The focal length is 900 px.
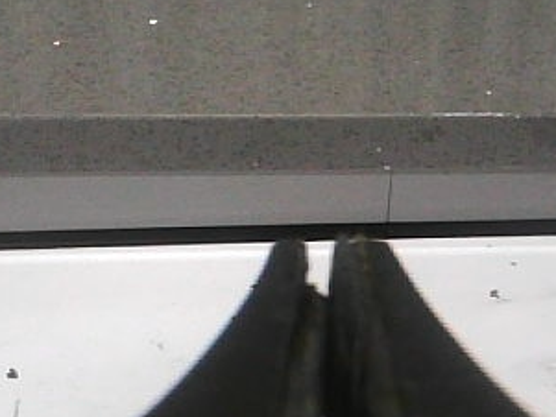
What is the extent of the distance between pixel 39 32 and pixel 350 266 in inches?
22.89

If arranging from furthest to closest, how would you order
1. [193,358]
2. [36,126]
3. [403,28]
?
[403,28] → [36,126] → [193,358]

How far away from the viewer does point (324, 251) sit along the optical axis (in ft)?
1.936

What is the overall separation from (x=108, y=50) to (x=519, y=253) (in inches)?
12.24

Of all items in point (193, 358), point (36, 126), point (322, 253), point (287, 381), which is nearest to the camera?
point (287, 381)

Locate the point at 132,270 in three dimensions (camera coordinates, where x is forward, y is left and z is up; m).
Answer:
(0.577, 0.090, -0.037)

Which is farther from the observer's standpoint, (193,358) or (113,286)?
(113,286)

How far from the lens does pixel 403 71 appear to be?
604 mm

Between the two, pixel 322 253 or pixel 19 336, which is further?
pixel 322 253

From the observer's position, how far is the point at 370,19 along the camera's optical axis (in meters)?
0.683

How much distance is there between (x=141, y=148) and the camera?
55.8 centimetres

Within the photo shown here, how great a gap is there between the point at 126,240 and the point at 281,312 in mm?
508

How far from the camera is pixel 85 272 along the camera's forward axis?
0.575 m

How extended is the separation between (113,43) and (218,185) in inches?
5.51

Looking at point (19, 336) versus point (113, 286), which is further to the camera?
point (113, 286)

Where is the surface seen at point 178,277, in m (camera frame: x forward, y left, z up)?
(0.570, 0.061, -0.042)

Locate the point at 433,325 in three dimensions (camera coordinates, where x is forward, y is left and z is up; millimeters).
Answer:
(98, -17, -12)

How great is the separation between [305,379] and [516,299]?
1.580ft

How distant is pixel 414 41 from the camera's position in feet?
2.121

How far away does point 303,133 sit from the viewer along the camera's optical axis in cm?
55.5

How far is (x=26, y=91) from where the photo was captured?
1.877 ft

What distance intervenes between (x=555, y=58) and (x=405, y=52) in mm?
106

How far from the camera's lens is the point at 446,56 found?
62.5cm
